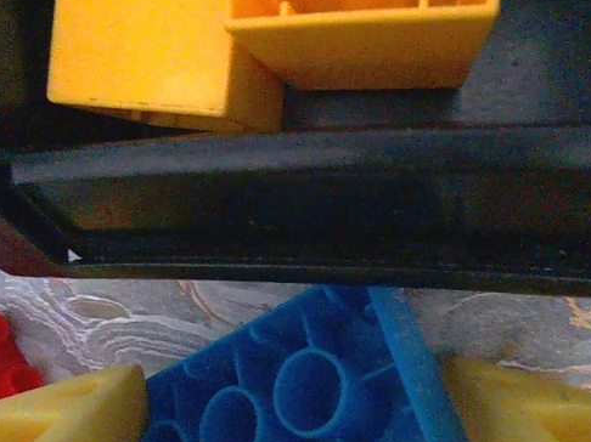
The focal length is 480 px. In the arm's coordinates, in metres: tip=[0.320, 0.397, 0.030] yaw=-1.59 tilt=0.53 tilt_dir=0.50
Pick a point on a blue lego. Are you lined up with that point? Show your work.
Blue lego: at (320, 400)
Going straight down, the gripper lands at: (294, 385)
Gap right in the picture ≈ 0.007 m
Gap up in the picture ≈ 0.001 m
Picture right, in the arm's axes = (cos(yaw), sin(yaw)) = (cos(-1.59), sin(-1.59)) = (-0.019, -1.000)
Picture up, in the arm's axes = (-sin(yaw), cos(yaw)) = (1.000, -0.019)
Move = gap right * picture right + gap up * picture up = 0.007 * (-0.019, -1.000) + 0.001 * (1.000, -0.019) = (0.001, -0.007) m
Goal = tip + move = (0.320, 0.397) + (0.001, -0.007) = (0.321, 0.390) m
Distance to move = sqrt(0.001^2 + (-0.007)^2) = 0.007 m
Lined up (within 0.02 m)? 0.007 < 0.02, so yes
